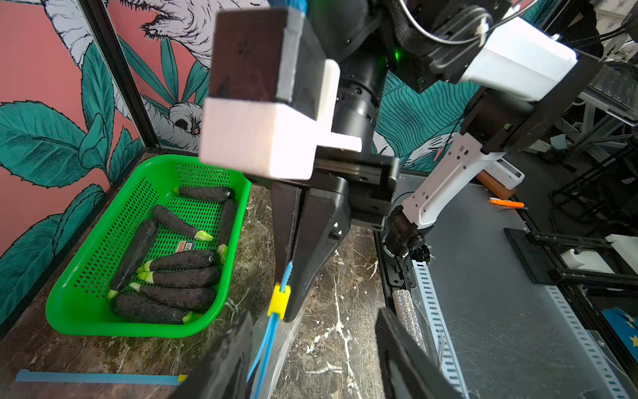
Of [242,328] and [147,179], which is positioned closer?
[242,328]

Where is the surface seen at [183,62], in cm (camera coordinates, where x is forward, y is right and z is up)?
(59.7, -34.6, 32.9)

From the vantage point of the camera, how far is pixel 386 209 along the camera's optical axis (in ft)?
0.473

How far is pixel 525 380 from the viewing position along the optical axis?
0.459 metres

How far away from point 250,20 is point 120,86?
0.790m

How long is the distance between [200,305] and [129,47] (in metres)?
0.633

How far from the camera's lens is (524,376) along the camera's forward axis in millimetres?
463

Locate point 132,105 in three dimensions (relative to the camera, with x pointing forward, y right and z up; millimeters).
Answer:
(661, -536, 243)

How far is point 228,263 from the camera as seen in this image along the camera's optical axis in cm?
42.4

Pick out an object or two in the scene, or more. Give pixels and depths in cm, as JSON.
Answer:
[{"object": "perforated green basket", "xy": [86, 311], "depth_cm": 38.1}, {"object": "yellow slider", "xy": [279, 302], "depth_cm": 12.2}]

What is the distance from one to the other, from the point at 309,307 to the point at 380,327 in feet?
1.437

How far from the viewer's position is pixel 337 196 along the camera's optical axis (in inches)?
4.88

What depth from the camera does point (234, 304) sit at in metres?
0.471

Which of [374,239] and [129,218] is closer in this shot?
[129,218]

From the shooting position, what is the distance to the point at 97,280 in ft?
1.371

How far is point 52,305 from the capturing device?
343 millimetres

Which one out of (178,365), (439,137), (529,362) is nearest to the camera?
(178,365)

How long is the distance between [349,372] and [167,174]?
0.605 meters
